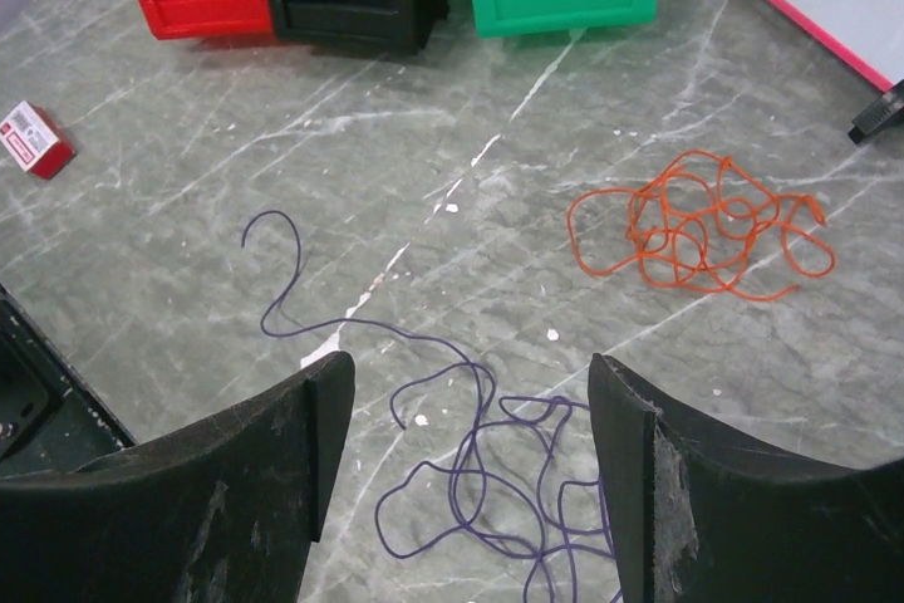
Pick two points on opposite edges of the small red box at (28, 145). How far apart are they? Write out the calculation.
Real span ≈ 4.3 cm
Opposite edges: (14, 157), (54, 125)
Apparent span = √((54 - 14)² + (157 - 125)²) = 51 px
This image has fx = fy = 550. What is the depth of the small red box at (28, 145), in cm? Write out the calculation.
Distance = focal length · real span / apparent span = 550 · 4.3 / 51 = 46.4 cm
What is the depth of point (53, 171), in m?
0.454
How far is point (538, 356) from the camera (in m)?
0.329
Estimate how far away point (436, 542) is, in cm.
30.8
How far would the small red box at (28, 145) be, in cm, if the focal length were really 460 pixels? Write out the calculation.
Distance = focal length · real span / apparent span = 460 · 4.3 / 51 = 38.8 cm
